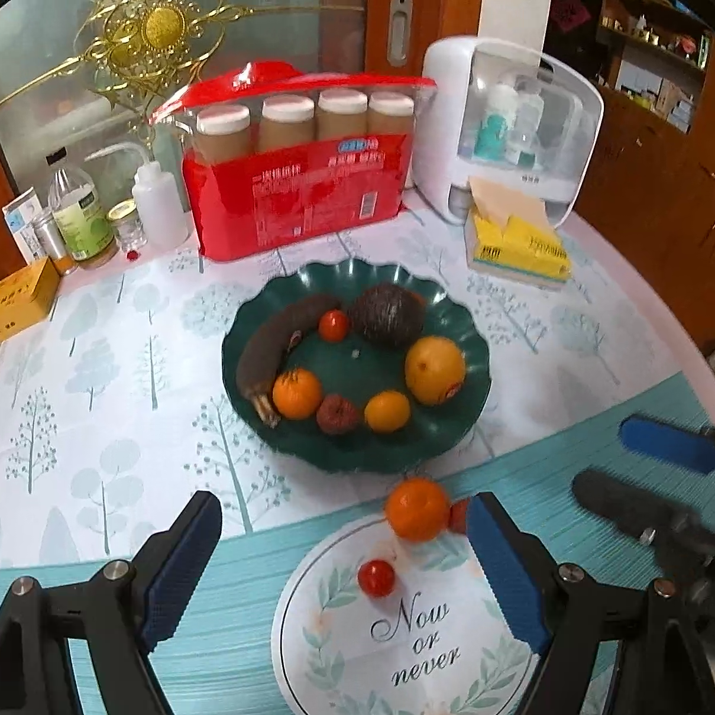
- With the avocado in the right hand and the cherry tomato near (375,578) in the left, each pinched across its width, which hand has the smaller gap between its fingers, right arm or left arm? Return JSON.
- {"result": "left arm"}
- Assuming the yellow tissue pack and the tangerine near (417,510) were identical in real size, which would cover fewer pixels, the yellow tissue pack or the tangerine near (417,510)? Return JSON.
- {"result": "the yellow tissue pack"}
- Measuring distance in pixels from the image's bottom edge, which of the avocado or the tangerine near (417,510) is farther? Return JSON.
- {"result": "the avocado"}
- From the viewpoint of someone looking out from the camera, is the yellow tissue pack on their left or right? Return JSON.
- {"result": "right"}
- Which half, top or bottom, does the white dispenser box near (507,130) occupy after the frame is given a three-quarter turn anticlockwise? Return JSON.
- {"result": "bottom"}
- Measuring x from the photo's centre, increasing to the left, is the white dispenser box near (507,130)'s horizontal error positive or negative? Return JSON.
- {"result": "negative"}
